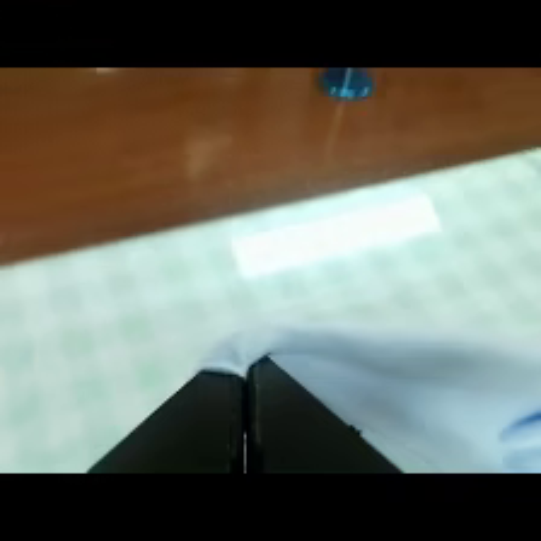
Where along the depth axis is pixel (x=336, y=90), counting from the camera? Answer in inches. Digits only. 45.0
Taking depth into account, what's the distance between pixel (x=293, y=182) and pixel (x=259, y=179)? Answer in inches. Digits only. 2.2
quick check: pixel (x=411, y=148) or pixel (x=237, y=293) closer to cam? pixel (x=237, y=293)
